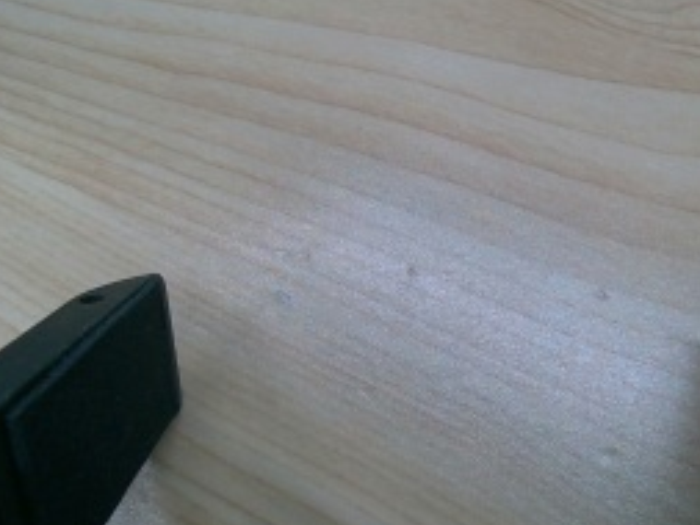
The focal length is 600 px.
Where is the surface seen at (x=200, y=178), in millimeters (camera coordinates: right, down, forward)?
(-28, -16, 118)

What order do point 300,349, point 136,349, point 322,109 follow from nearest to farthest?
point 136,349 < point 300,349 < point 322,109

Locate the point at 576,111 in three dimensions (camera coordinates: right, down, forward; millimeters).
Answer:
(46, -30, 117)

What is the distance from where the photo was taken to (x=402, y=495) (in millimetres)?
88

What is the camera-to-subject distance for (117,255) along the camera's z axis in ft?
0.367

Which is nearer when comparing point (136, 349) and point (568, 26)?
point (136, 349)

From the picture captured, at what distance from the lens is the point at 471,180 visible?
0.112 meters

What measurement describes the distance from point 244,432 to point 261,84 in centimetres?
7.1

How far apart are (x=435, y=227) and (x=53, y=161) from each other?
75mm

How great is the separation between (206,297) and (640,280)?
0.246 feet

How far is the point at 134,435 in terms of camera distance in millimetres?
76

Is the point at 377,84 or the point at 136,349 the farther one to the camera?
the point at 377,84

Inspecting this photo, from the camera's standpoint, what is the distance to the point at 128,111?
0.127 metres

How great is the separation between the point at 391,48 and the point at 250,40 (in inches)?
1.20

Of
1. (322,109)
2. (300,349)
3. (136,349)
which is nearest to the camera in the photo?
(136,349)

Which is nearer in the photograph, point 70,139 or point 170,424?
point 170,424

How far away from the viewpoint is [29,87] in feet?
0.435

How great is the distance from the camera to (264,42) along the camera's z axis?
133 mm

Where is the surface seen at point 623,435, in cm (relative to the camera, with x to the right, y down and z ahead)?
(4.2, 2.7, 8.8)

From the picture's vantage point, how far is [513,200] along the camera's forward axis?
109 mm

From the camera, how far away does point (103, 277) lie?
11.0 centimetres

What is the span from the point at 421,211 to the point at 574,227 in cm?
2.8

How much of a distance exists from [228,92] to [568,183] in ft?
0.232
